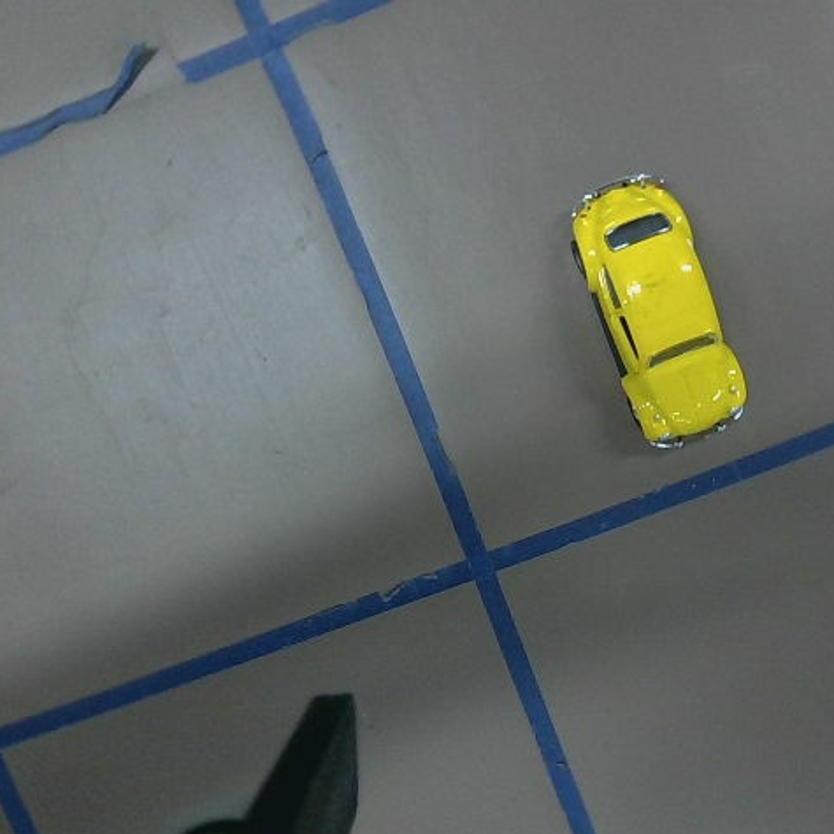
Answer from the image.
How long is the car at pixel 631,232 physically in inches? Number only.
=> 4.4
Quick check: the car at pixel 631,232 wider than 0.88 inches?
=> yes
Estimate the distance between the camera and the car at pixel 631,232. Report lengths in inches. Number only.
=> 12.7
